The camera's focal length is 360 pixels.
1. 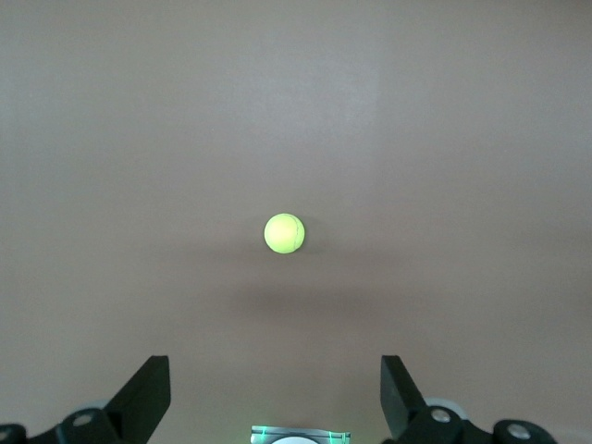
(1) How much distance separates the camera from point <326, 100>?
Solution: 591 mm.
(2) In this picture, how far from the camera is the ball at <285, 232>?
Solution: 570 mm.
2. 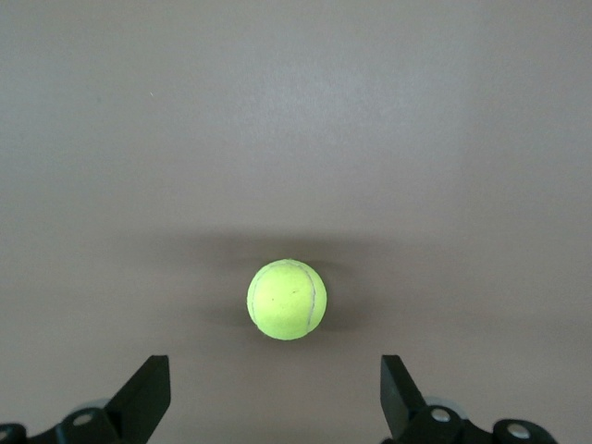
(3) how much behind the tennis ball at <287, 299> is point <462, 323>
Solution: 61 mm.
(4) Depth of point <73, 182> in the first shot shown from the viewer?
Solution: 624 mm.
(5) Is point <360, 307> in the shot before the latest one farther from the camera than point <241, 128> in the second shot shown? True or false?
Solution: True.
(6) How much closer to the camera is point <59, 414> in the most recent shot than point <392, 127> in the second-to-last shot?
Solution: 238 mm.
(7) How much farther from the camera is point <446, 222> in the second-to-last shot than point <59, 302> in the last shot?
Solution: 280 mm.
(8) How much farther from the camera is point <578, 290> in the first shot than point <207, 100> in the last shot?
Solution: 325 mm.
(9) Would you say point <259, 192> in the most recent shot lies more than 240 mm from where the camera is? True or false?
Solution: True.
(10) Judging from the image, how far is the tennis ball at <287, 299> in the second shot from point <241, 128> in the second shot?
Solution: 153 mm.
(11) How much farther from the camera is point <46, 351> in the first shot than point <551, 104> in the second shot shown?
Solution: 375 mm.
